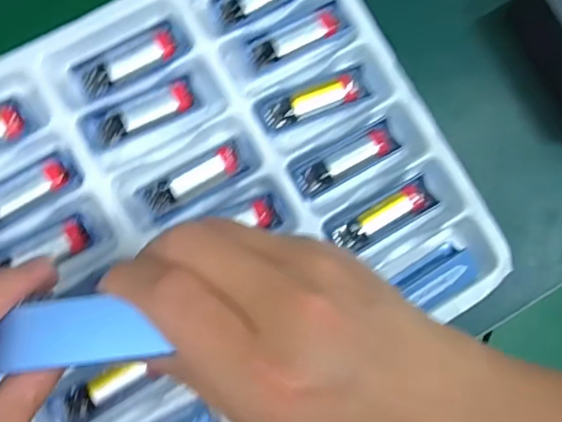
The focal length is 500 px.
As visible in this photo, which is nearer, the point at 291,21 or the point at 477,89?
the point at 291,21

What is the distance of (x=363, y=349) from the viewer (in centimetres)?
16.9

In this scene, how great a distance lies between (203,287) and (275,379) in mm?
35

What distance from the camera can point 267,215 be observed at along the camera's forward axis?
13.87 inches

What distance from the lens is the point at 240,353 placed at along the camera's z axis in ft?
0.492

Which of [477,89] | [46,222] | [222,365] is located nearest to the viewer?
[222,365]

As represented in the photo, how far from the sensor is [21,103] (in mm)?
333

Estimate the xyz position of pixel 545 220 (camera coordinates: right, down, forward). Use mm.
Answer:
(201, 6, 383)

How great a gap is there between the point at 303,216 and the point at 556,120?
221mm

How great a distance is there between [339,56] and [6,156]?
9.66 inches

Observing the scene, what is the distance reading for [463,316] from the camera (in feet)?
1.170

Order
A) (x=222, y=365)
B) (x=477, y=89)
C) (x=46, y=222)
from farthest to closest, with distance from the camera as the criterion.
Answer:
1. (x=477, y=89)
2. (x=46, y=222)
3. (x=222, y=365)

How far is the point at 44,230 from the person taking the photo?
33.7 cm

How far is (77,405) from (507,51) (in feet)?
1.369

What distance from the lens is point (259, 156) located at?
1.160 feet

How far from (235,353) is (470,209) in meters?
0.263

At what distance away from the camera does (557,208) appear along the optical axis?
384 millimetres

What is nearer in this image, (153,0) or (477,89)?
(153,0)

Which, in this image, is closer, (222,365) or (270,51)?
(222,365)

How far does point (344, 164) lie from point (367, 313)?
0.646 feet

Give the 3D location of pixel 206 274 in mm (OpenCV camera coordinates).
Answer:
(-24, 20, 160)

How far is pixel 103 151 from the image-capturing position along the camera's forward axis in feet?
1.142

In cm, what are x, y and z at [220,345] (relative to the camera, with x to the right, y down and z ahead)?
(-1.8, 4.0, 15.1)
